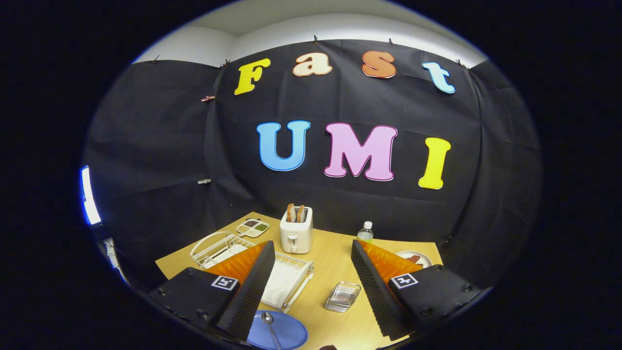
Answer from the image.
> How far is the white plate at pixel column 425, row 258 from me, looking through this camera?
Around 0.477 m.
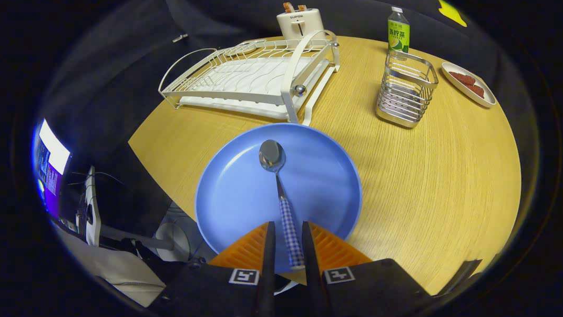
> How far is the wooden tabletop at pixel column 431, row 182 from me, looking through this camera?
Around 0.148 m.
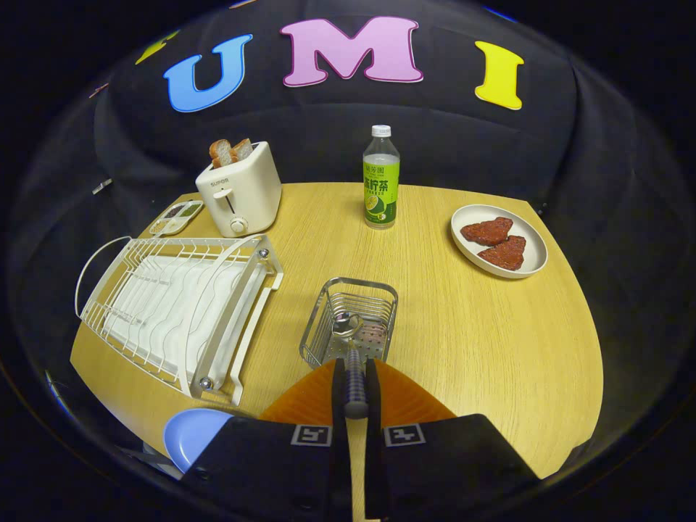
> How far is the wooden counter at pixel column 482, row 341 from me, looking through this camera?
Around 0.252 m.
